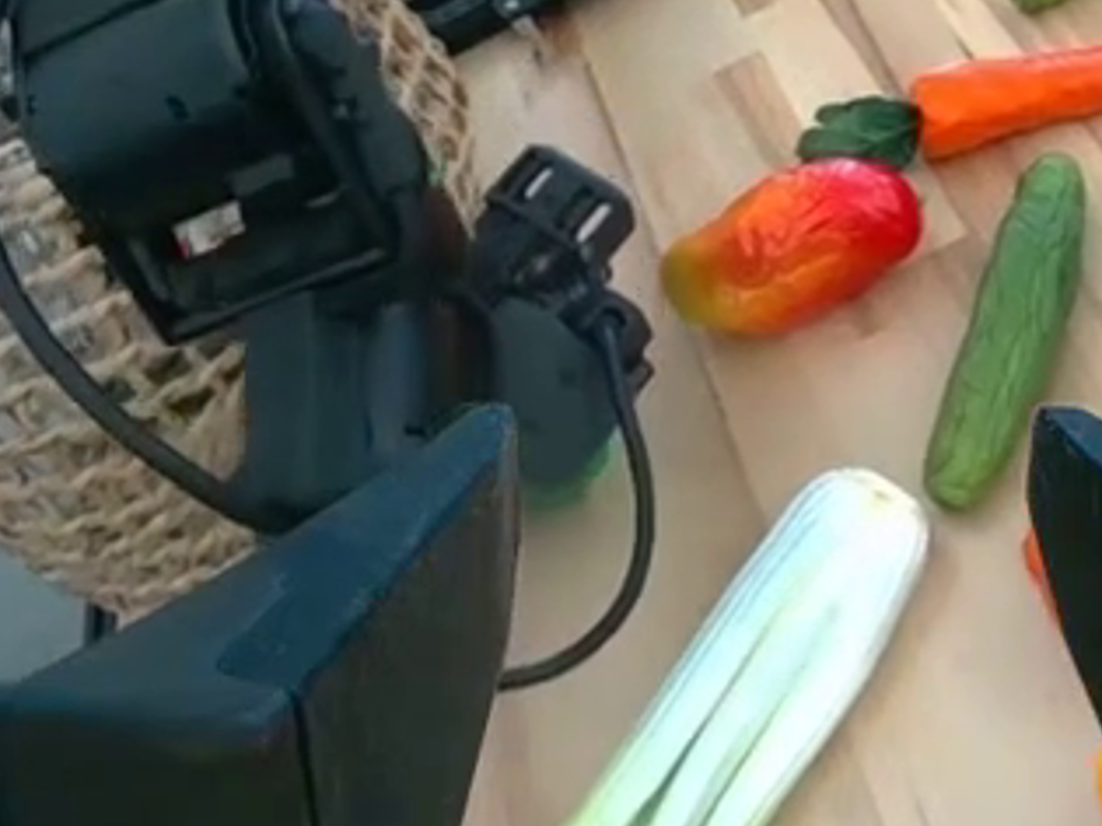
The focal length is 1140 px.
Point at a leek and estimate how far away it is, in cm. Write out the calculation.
Location: (774, 670)
Endpoints: (681, 659), (814, 755)
Apparent size = sqrt((814 - 681)^2 + (755 - 659)^2) = 164 px
True size: about 5.8 cm
Depth = focal length * true size / apparent size = 1140 * 5.8 / 164 = 40.3 cm
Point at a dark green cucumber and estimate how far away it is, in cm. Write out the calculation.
Location: (1030, 281)
Endpoints: (971, 320), (1057, 348)
Apparent size = sqrt((1057 - 971)^2 + (348 - 320)^2) = 90 px
True size: about 3.5 cm
Depth = focal length * true size / apparent size = 1140 * 3.5 / 90 = 44.3 cm
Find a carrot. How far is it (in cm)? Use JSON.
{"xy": [998, 96], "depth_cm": 51.7}
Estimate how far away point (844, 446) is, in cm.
47.8
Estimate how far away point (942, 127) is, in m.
0.522
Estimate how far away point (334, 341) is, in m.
0.284
